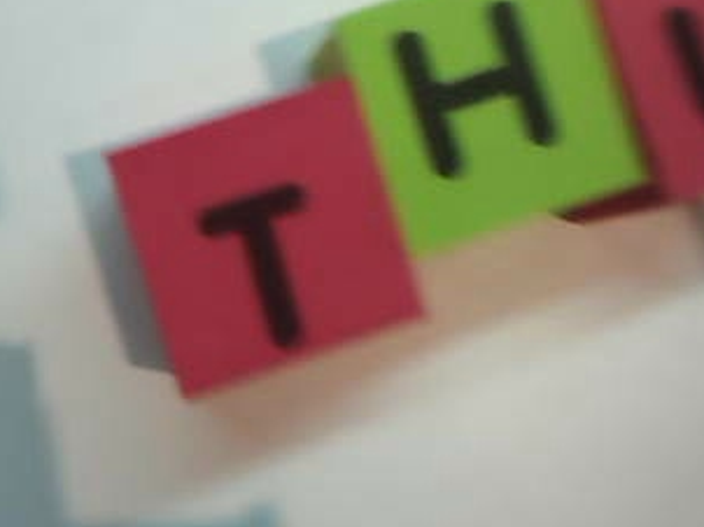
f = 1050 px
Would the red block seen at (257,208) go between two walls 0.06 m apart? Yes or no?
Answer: yes
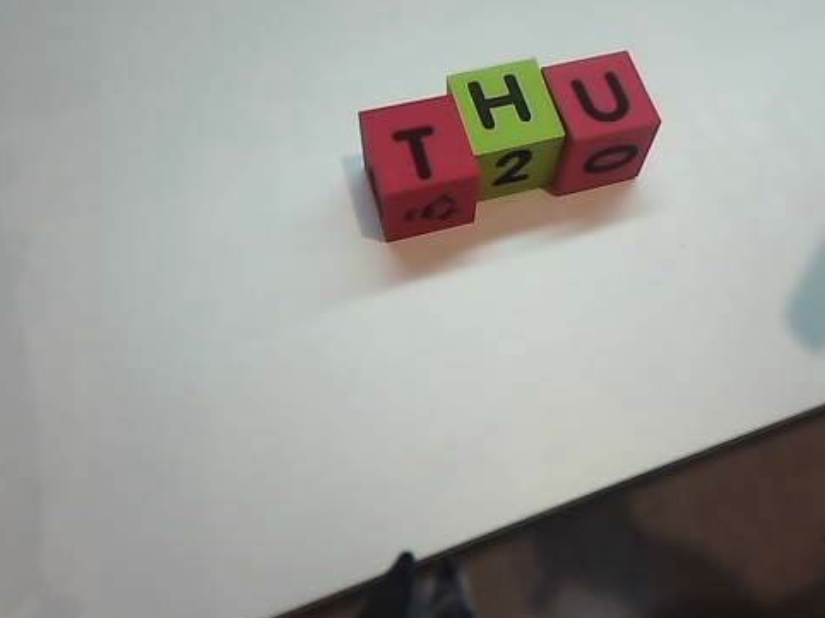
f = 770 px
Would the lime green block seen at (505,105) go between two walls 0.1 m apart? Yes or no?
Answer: yes
